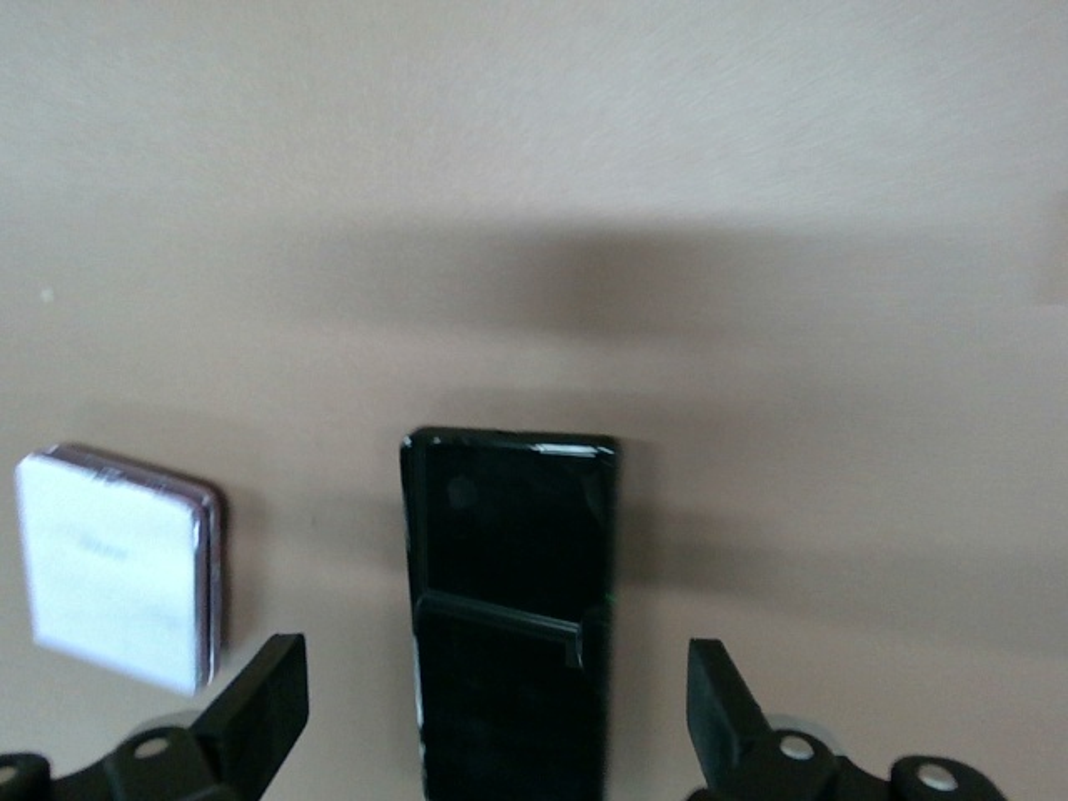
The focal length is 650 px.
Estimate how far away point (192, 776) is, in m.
0.096
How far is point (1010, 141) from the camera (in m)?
0.160
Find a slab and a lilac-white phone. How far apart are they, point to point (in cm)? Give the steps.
Slab: pixel (509, 586), depth ≈ 21.4 cm
Lilac-white phone: pixel (117, 586), depth ≈ 24.0 cm
Offset in the image plane ≈ 14.8 cm
Depth offset = 24.0 − 21.4 = 2.6 cm
Straight-line distance = √(offset in the image plane² + depth offset²) = √(14.8² + 2.6²) = 15.0 cm
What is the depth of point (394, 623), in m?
0.241
